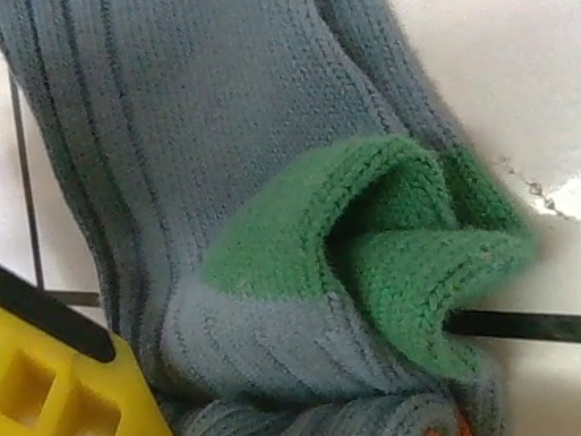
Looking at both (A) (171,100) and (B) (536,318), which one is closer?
(B) (536,318)

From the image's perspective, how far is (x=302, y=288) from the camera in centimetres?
8.5

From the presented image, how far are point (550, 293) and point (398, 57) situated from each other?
0.138ft

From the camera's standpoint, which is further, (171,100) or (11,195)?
(11,195)

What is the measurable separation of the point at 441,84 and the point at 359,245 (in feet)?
0.090

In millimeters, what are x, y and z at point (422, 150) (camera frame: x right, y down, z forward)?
(18, -9, 88)

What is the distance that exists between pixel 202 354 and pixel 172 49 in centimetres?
6.0

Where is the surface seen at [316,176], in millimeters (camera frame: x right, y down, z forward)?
(4, -6, 90)

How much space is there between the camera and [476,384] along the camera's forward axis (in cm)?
8.9

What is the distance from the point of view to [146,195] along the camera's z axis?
5.30 inches

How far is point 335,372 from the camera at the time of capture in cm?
8.8

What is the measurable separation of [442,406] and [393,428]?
0.010 metres

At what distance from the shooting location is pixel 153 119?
0.427 ft

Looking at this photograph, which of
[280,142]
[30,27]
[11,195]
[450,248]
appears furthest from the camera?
[11,195]

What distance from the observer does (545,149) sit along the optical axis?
8.8 cm

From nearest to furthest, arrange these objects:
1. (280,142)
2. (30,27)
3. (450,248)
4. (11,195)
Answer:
(450,248), (280,142), (30,27), (11,195)

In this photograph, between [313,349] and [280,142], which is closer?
[313,349]

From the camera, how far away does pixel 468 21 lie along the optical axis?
0.307ft

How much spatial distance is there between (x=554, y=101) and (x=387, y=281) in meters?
0.033

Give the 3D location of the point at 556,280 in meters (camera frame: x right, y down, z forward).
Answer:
(0.037, 0.009, 0.088)

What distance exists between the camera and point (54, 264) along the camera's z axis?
0.171m

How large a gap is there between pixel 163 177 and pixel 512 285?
0.073 metres

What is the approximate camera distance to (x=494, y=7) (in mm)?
91
